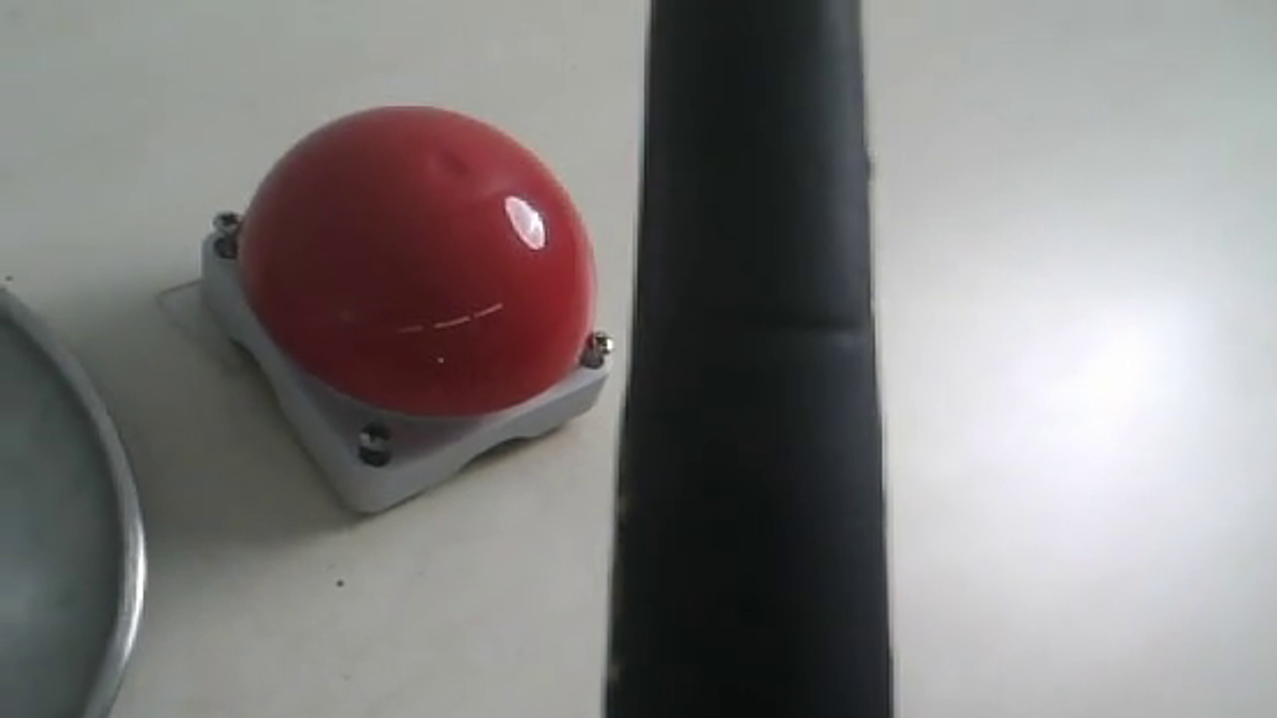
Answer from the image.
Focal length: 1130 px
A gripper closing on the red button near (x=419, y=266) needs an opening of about 86 mm.
